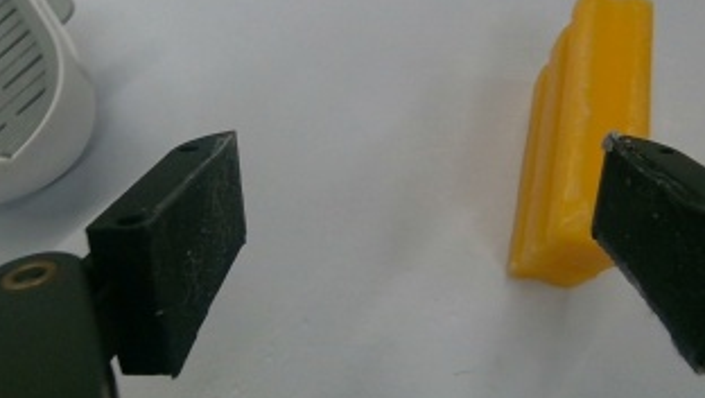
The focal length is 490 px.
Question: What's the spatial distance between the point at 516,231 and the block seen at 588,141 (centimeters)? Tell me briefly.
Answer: 5.8 cm

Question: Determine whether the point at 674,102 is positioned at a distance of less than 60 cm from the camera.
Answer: yes

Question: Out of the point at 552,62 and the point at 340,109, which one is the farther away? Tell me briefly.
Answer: The point at 340,109.

